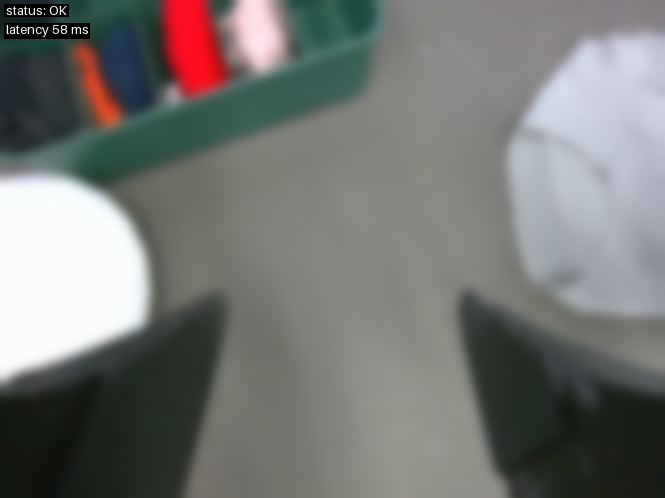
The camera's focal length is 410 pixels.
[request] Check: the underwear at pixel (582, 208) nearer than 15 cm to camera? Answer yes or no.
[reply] No.
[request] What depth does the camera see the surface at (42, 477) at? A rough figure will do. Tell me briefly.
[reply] Its depth is about 6 cm.
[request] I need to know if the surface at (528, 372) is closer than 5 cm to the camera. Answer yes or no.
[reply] No.
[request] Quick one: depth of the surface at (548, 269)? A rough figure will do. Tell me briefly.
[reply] 33 cm.
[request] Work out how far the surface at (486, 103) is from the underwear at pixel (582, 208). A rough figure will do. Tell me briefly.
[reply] Roughly 12 cm.
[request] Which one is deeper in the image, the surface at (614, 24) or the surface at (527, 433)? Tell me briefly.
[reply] The surface at (614, 24) is further away.
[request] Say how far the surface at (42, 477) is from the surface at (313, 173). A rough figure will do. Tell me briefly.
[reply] Roughly 31 cm.
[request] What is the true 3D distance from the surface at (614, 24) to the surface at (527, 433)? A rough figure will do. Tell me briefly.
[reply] It's about 44 cm.
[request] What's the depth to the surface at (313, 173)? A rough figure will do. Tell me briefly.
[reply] I'd say 36 cm.
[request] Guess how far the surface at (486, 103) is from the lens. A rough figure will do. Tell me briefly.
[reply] About 37 cm from the camera.
